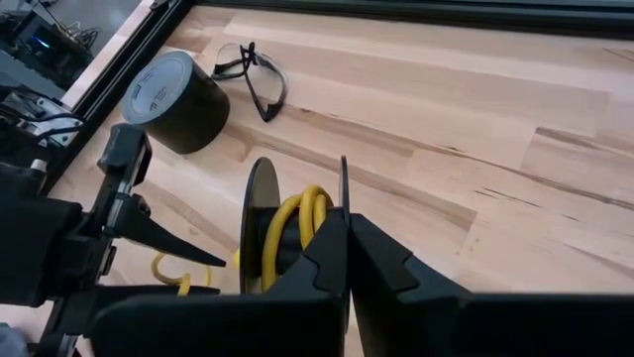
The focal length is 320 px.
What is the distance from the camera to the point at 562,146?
250 mm

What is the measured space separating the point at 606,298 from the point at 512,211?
0.790ft

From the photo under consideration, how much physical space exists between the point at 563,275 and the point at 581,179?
2.88 inches

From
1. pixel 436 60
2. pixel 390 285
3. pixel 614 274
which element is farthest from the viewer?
pixel 436 60

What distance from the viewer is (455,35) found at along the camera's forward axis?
0.334m

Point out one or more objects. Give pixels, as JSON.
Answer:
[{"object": "yellow cord", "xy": [307, 210]}, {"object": "black spool", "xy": [260, 223]}]

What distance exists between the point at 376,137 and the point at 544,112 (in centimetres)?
14.1

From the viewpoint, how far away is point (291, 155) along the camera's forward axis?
34.9cm

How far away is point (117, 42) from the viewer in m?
0.623

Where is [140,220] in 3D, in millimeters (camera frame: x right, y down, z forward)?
(-118, 30, 214)

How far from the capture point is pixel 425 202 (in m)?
0.272

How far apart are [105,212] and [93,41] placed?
3111 millimetres

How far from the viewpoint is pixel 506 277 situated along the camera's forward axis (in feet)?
0.745

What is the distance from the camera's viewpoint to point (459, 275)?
0.239 m

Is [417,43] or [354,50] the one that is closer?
[417,43]

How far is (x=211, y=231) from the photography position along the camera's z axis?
13.66 inches

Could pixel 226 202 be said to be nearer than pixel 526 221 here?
No

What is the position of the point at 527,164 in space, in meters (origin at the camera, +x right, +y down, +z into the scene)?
(0.169, -0.010, 0.254)
